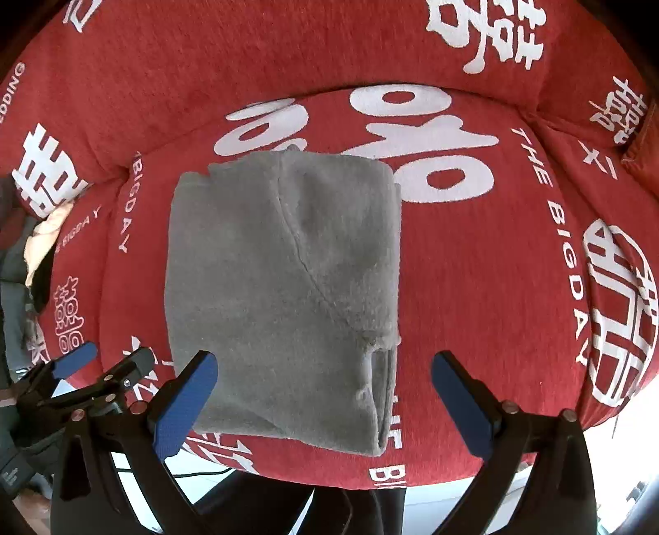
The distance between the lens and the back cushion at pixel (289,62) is 21.0 centimeters.
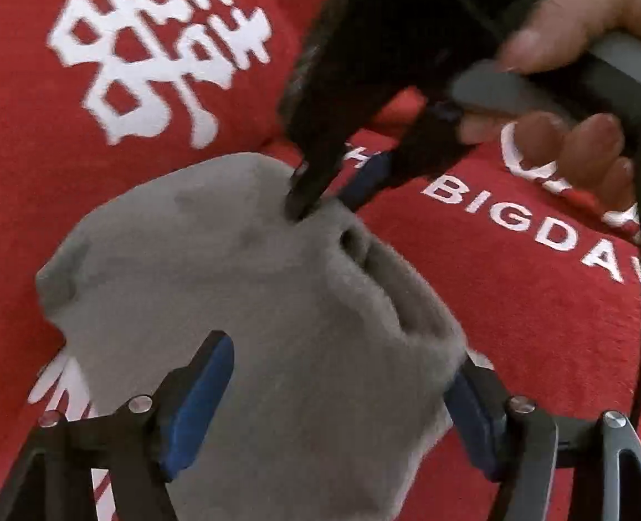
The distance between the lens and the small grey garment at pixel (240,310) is 18.7 centimeters.
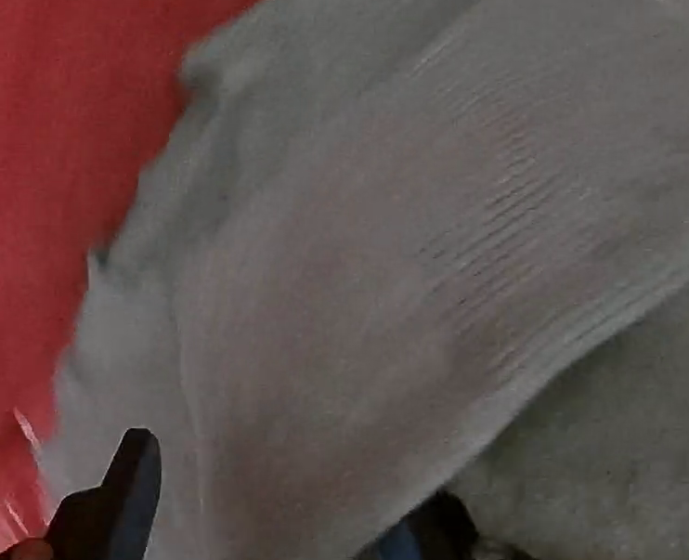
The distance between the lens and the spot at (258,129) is 16.6 centimeters.
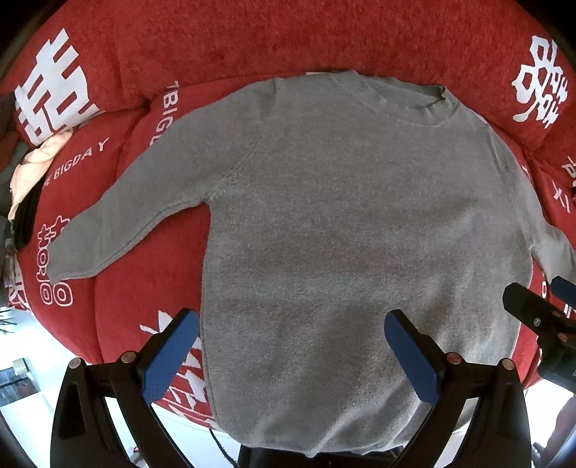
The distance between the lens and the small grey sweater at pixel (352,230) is 19.6 centimeters.
